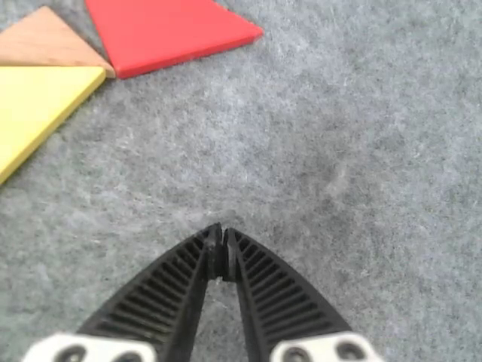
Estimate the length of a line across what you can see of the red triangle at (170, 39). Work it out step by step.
True size ≈ 6.6 cm
Endpoints: (101, 39), (254, 39)
Size in pixels = 254 − 101 = 153 px
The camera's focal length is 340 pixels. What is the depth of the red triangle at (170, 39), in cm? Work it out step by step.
Depth = focal length × true size ÷ size in pixels = 340 × 6.6 ÷ 153 = 14.7 cm
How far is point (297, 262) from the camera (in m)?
0.154
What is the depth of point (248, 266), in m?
0.110
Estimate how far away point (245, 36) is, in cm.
15.5
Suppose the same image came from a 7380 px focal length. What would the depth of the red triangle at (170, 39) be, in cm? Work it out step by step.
Depth = focal length × true size ÷ size in pixels = 7380 × 6.6 ÷ 153 = 318.4 cm
